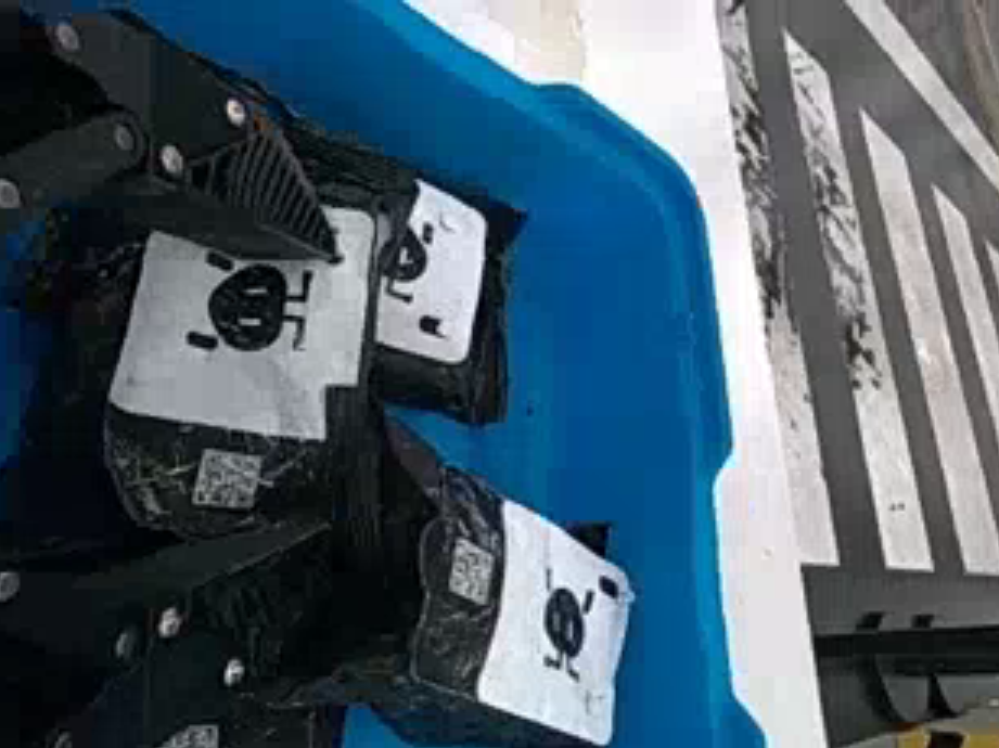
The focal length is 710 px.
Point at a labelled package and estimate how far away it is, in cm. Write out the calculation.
Location: (440, 307)
Endpoints: (437, 409), (456, 195)
Apparent size = √((456 − 437)² + (409 − 195)²) = 215 px
Physical size ≈ 6.9 cm
Depth = focal length × physical size ÷ apparent size = 710 × 6.9 ÷ 215 = 22.8 cm
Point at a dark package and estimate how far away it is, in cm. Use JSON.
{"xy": [450, 691], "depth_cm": 15.7}
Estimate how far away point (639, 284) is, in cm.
27.9
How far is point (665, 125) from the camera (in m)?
0.44
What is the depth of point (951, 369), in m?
3.13
